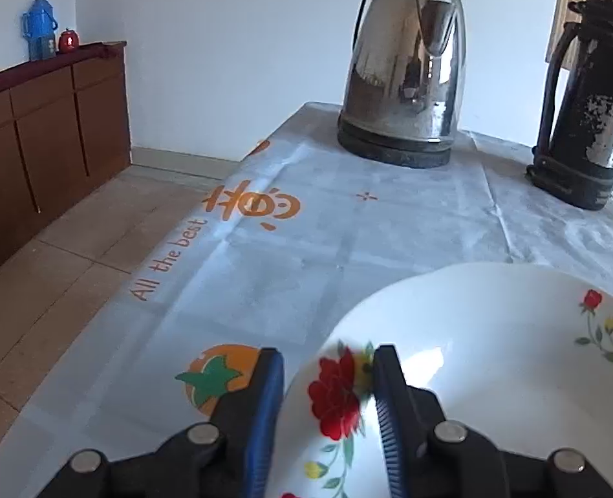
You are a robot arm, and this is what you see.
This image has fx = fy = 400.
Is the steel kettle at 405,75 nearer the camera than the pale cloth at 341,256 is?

No.

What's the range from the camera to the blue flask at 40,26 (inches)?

Close to 59.7 inches.

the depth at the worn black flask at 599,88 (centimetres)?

Depth: 35.7 centimetres.

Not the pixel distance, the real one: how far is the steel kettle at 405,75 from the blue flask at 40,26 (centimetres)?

The distance is about 214.4 centimetres.

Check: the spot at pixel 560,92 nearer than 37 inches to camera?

No.

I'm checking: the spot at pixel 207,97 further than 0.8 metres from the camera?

Yes.

